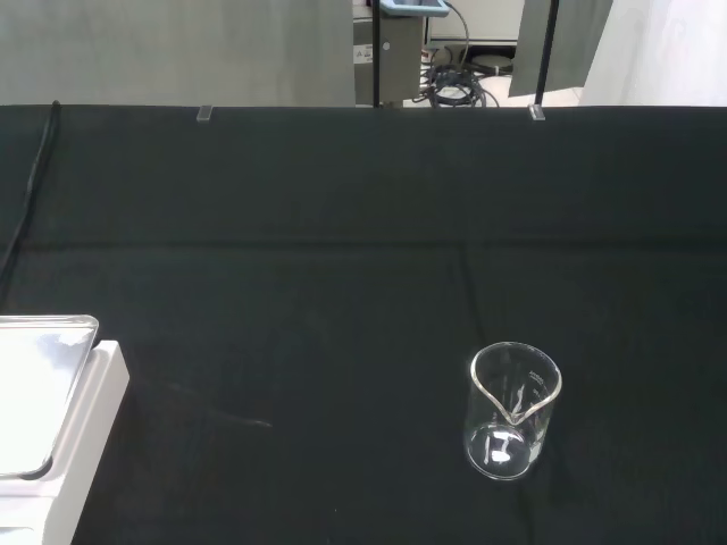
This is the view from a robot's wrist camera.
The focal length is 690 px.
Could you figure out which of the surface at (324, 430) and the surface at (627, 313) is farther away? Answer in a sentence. Of the surface at (324, 430) and the surface at (627, 313), the camera is farther from the surface at (627, 313).
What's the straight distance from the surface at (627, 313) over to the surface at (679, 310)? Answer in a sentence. The distance separating the surface at (627, 313) and the surface at (679, 310) is roughly 56 mm.
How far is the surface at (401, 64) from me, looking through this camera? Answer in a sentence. The estimated depth of the surface at (401, 64) from the camera is 2186 mm.
